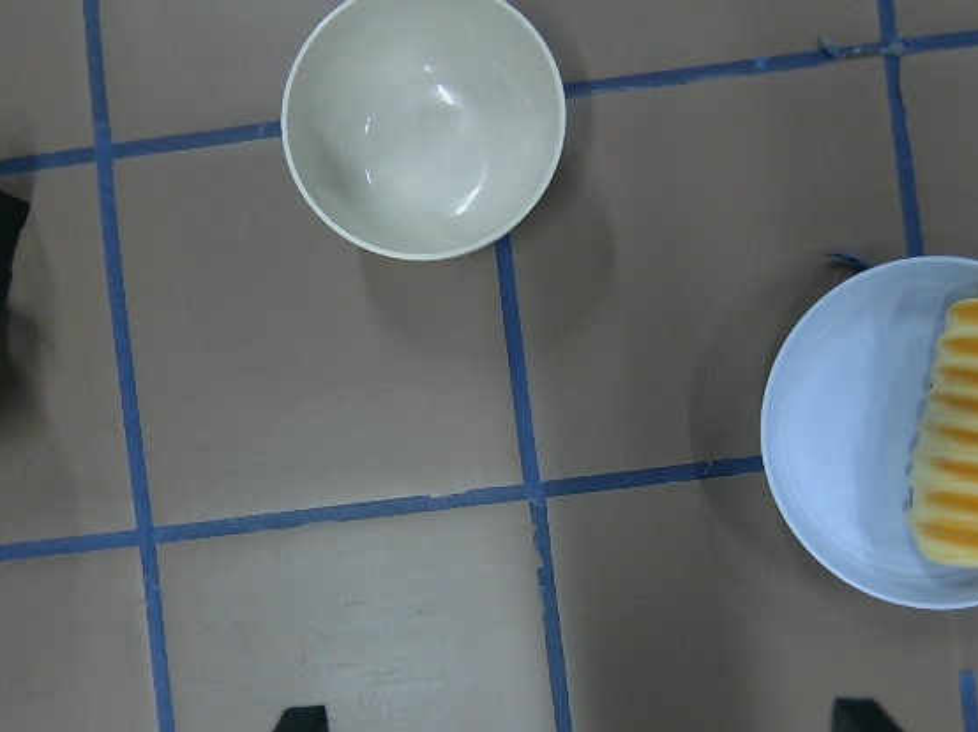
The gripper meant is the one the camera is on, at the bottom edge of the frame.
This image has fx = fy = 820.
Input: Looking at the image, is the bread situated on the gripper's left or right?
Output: right
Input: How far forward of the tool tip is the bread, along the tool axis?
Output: 29.0 centimetres
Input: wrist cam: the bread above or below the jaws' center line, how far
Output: up 0.3 centimetres
